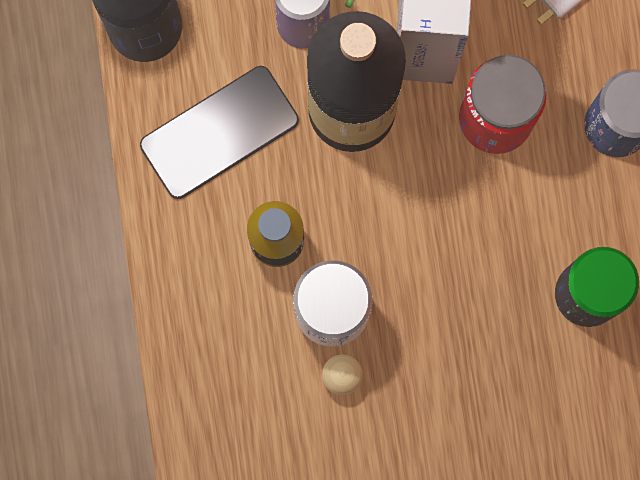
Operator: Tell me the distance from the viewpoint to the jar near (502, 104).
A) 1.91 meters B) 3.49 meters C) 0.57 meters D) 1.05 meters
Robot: A
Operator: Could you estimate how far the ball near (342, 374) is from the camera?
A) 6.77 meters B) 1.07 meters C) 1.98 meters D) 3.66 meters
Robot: C
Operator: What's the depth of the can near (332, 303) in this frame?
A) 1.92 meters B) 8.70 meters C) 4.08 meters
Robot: A
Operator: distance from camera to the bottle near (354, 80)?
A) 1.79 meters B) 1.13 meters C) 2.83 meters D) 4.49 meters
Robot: A
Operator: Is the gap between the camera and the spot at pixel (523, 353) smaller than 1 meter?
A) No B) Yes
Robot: A
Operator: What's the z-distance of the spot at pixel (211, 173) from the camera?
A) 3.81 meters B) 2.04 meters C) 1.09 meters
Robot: B
